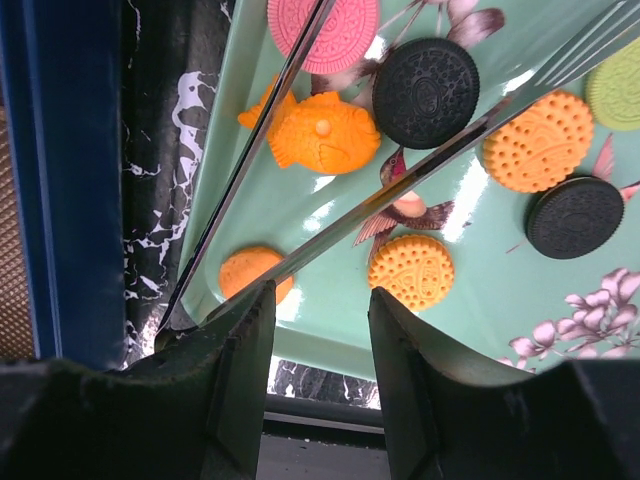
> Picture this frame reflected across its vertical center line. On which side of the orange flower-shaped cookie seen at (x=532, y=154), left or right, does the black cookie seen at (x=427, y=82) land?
right
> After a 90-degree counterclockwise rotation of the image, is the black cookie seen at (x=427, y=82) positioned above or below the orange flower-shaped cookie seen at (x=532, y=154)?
below
